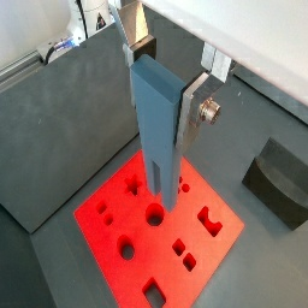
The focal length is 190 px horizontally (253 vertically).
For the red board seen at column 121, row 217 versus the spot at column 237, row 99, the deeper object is the spot at column 237, row 99.
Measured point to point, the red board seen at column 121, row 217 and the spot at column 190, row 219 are 13 cm apart.
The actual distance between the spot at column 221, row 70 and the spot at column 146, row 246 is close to 28 cm.
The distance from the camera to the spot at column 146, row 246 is 33 cm.
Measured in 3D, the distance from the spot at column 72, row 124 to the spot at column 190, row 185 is 27 cm.
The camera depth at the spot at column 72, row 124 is 42 cm.
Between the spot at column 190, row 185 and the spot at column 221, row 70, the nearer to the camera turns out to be the spot at column 221, row 70.
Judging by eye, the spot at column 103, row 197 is 37 cm from the camera.
